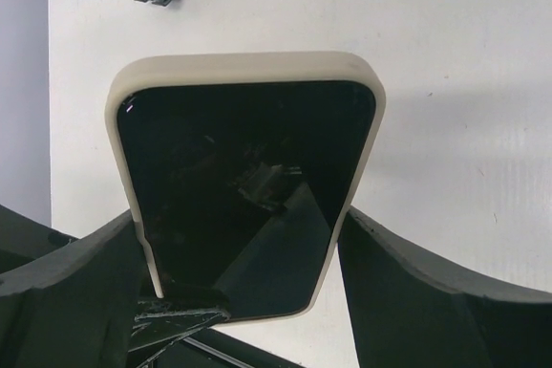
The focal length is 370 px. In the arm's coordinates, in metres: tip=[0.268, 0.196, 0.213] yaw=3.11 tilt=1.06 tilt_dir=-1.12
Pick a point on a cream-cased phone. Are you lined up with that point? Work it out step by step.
Cream-cased phone: at (246, 192)
Where the gripper would land if lowered vertically: (244, 212)
Offset right in the picture ≈ 0.019 m
Offset up in the picture ≈ 0.010 m
Picture right, in the arm's axes = (cos(yaw), sin(yaw)) = (cos(3.11), sin(3.11)) = (-1.000, 0.032)
Picture up, in the arm's axes = (-sin(yaw), cos(yaw)) = (-0.032, -1.000)
Move = offset right · picture right + offset up · picture up = 0.019 · (-1.000, 0.032) + 0.010 · (-0.032, -1.000) = (-0.019, -0.009) m
New position = tip + move = (0.268, 0.196) + (-0.019, -0.009) = (0.249, 0.187) m
Distance to move = √((-0.019)² + (-0.009)²) = 0.021 m
Lined up (within 0.02 m)? 0.021 ≥ 0.02, so no
